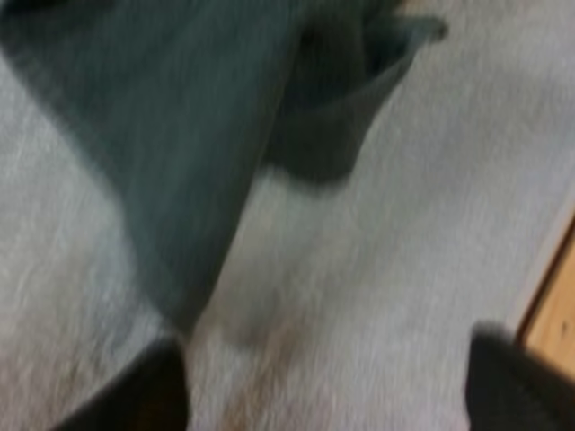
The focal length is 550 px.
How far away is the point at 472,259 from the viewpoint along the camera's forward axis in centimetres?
27.2

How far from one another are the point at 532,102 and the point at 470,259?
0.323ft

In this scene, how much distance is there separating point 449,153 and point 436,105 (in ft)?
0.089

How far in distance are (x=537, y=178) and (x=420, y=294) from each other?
9.3 centimetres

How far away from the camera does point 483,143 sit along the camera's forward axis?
290mm

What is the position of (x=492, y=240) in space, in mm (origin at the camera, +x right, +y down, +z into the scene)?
(97, 8, 277)

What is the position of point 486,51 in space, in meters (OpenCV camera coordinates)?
(0.103, -0.096, 0.305)

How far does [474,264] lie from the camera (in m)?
0.272

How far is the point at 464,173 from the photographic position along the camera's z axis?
28.3 cm

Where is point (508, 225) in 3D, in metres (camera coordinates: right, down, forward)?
(0.106, 0.001, 0.280)

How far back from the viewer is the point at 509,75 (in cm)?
30.3

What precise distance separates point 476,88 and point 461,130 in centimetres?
2.8

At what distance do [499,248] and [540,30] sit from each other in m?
0.134

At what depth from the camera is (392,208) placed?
272 mm

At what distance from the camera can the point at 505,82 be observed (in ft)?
0.990

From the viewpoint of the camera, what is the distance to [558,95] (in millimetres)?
305

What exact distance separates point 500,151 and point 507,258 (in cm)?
5.7

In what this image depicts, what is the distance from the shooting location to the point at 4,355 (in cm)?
22.8
